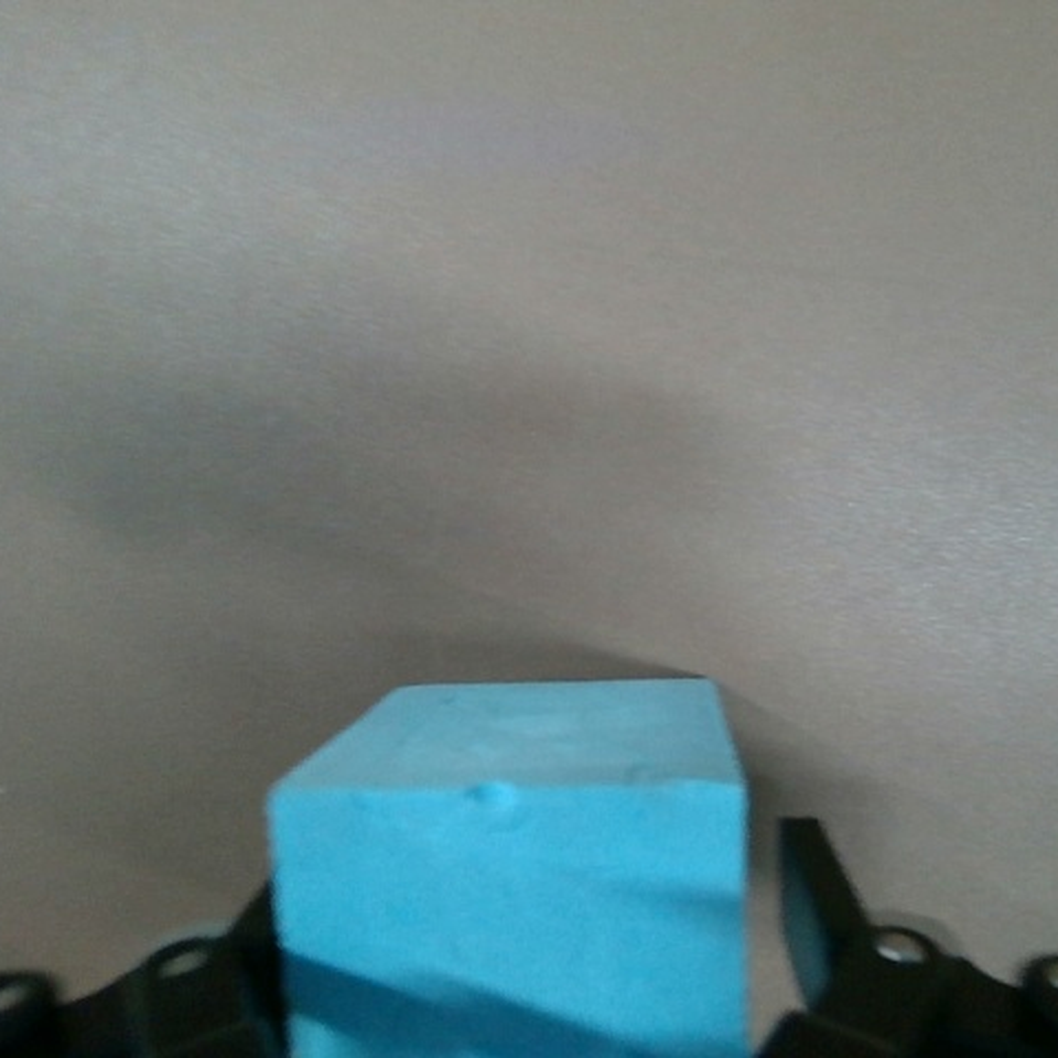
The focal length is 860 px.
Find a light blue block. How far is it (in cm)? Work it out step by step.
Pixel: (510, 858)
Endpoints: (274, 872), (744, 868)
Span in pixels = √((744 − 274)² + (872 − 868)²) = 470 px
Actual span ≈ 5.9 cm
Distance = focal length × actual span ÷ span in pixels = 860 × 5.9 ÷ 470 = 10.8 cm
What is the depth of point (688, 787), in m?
0.10
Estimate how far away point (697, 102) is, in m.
0.16
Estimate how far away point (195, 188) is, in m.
0.16
